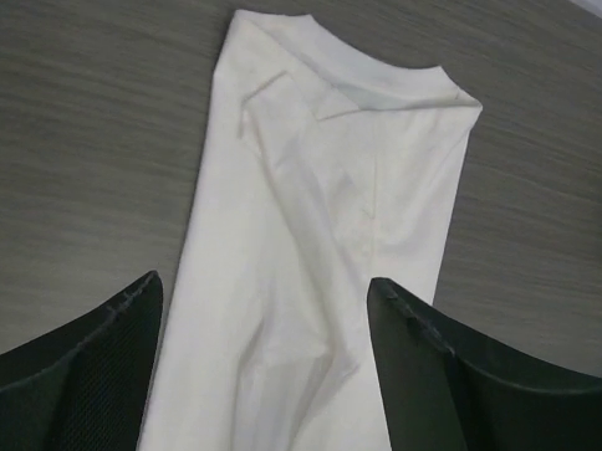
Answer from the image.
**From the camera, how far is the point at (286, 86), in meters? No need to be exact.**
0.41

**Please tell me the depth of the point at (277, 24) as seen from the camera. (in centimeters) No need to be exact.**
40

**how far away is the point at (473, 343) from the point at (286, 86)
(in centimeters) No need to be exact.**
35

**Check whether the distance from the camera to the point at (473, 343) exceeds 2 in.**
yes

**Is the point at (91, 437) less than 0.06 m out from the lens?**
no

